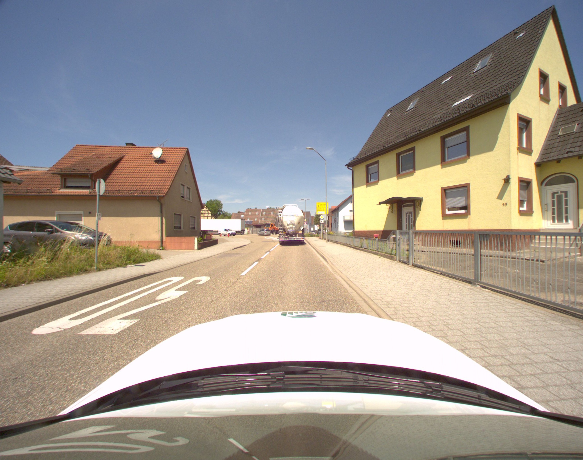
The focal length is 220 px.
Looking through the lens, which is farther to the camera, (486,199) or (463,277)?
(486,199)

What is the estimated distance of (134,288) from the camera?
19.8 feet

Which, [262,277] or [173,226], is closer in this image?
[262,277]

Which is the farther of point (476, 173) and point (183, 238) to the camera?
point (183, 238)

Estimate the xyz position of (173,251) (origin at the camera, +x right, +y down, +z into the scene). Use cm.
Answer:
(-861, 161, 1538)

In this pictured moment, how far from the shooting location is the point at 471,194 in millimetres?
10772

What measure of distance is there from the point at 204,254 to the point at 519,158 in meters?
17.1

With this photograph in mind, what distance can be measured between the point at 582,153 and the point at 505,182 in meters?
3.09

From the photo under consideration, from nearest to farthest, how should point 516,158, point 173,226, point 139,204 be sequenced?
1. point 516,158
2. point 139,204
3. point 173,226

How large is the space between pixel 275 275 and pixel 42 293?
5733mm

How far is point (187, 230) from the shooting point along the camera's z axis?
20587 millimetres

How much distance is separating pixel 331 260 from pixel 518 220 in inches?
334

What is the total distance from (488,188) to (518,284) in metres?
6.88

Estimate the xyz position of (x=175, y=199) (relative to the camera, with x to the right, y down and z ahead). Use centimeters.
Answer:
(-997, -239, 1815)

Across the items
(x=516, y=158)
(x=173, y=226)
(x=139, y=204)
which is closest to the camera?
(x=516, y=158)

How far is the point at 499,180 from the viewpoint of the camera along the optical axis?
982cm

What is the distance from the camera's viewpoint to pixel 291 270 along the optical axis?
26.8 feet

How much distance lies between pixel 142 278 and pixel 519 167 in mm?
15939

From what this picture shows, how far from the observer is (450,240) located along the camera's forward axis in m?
6.02

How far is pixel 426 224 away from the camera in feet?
42.3

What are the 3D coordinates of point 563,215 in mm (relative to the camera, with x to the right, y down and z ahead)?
(12333, -575, 10032)

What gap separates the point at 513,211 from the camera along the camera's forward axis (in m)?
9.55

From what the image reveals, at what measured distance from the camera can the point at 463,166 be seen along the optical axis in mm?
11104
